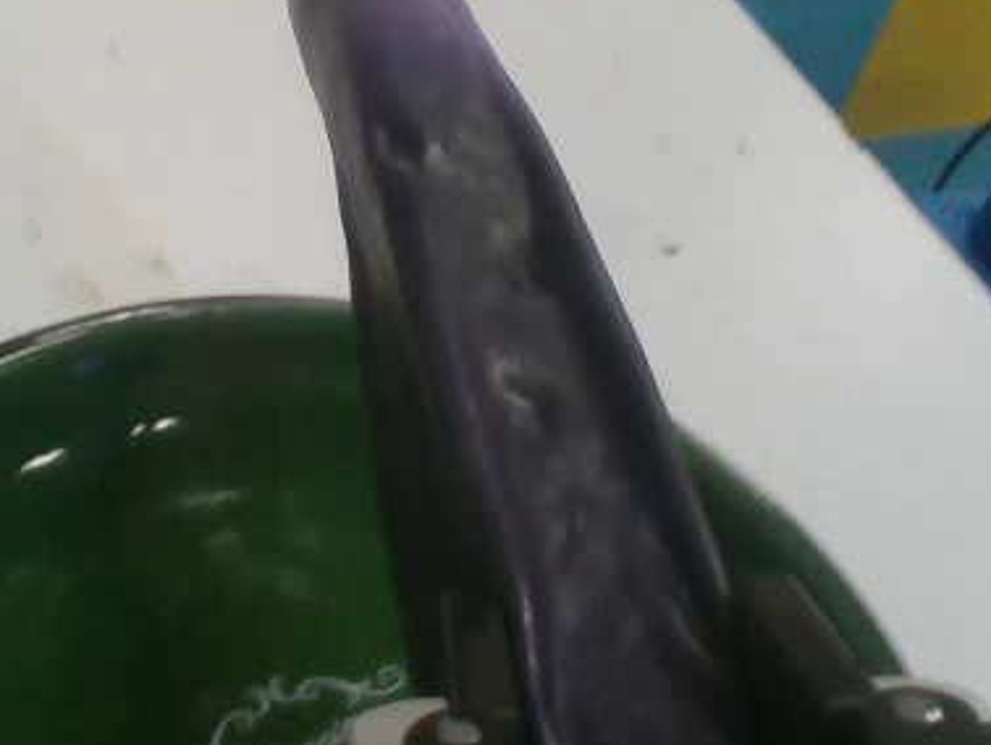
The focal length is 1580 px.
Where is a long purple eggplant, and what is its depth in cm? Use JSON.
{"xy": [559, 578], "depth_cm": 17.8}
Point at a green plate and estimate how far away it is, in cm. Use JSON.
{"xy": [82, 570], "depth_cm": 31.5}
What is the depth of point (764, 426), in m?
0.393
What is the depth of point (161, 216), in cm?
40.8
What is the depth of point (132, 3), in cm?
47.2
